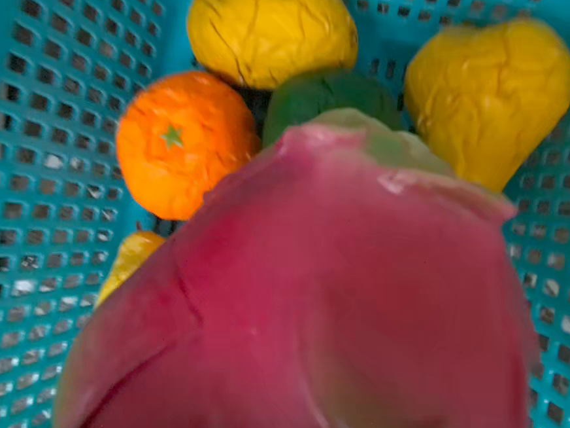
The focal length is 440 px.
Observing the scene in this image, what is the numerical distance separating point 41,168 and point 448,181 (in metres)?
0.173

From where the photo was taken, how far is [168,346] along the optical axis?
0.222 ft

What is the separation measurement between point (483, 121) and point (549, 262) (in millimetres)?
67

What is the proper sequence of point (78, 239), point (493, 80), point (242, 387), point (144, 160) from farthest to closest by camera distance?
point (78, 239)
point (144, 160)
point (493, 80)
point (242, 387)

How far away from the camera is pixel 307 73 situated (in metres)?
0.185

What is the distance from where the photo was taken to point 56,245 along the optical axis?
0.673 ft

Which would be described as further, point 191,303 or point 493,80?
point 493,80

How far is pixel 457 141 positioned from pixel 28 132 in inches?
7.07

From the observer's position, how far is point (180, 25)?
0.795ft

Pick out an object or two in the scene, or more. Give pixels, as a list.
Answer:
- dragon fruit [297, 349]
- dark green fruit [328, 101]

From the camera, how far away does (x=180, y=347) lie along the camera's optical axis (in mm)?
67

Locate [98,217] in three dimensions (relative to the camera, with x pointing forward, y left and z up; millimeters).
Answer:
(225, 95, -1)

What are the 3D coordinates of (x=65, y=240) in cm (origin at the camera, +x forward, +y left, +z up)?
(21.2, 10.4, -1.1)

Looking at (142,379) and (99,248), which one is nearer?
(142,379)

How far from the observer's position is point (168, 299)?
70 millimetres

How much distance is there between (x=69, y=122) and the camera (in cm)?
19.5

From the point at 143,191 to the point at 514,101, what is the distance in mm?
158

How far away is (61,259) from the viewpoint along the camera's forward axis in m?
0.212
